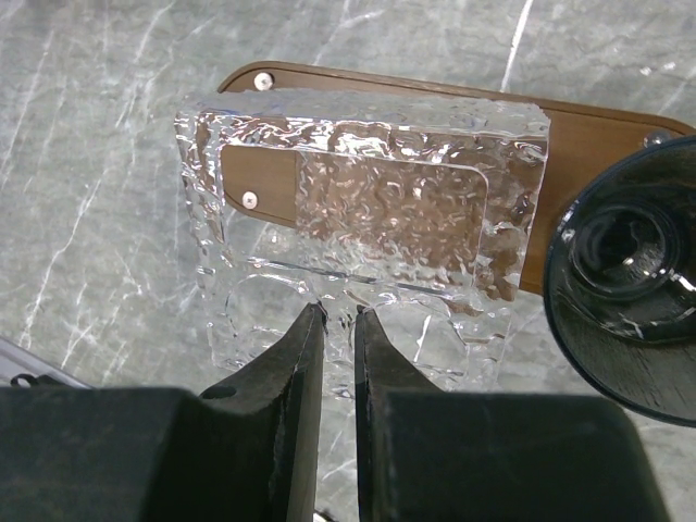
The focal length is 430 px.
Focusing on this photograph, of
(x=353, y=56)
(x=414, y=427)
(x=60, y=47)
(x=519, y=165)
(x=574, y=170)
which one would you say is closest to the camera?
(x=414, y=427)

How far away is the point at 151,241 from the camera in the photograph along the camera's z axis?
0.359m

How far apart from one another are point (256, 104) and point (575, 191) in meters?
0.175

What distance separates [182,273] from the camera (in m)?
0.354

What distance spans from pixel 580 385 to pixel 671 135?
149 mm

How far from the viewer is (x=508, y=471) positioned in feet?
0.097

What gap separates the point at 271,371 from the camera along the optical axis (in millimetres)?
85

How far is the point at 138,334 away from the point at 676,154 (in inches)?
15.76

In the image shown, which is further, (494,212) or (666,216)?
(666,216)

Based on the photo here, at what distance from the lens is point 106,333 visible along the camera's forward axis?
397mm

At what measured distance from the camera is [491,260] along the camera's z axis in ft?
0.363

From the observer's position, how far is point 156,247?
0.359 metres

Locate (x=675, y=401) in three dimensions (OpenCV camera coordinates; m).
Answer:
(0.097, 0.043, 0.128)

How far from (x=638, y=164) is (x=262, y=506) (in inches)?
5.12

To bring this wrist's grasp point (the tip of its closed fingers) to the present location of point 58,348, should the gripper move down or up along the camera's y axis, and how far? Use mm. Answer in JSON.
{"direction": "down", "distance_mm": 72}

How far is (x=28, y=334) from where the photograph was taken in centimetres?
43.7

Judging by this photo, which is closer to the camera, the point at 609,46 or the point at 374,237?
the point at 374,237

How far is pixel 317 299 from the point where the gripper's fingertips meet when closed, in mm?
14

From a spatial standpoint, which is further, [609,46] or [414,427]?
[609,46]

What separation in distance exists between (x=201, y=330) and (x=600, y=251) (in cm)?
29.6

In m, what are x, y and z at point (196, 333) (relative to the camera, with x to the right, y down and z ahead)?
(-0.134, 0.063, 0.359)

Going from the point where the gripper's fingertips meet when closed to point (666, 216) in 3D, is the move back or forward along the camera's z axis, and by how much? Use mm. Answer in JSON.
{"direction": "forward", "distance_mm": 50}

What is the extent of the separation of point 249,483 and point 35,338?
19.60 inches

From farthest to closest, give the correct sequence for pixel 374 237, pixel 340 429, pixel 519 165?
pixel 340 429 > pixel 374 237 > pixel 519 165

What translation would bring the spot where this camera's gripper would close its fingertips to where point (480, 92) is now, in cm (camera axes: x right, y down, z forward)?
(7.2, -10.7, 7.9)

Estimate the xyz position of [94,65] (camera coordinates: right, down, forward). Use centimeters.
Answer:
(-21.7, -16.0, 35.1)

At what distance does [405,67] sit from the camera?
0.266m
